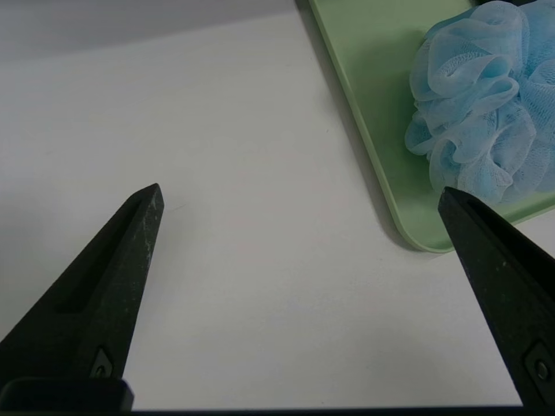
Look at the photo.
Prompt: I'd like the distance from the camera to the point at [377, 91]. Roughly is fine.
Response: roughly 306 mm

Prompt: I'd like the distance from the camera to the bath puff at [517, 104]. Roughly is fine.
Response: roughly 216 mm

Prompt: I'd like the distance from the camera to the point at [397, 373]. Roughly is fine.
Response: roughly 264 mm

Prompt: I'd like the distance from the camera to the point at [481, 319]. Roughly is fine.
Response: roughly 287 mm

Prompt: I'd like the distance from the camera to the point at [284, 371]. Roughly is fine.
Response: roughly 248 mm

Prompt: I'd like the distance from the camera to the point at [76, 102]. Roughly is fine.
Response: roughly 254 mm

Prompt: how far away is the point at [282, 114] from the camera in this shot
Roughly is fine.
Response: roughly 286 mm

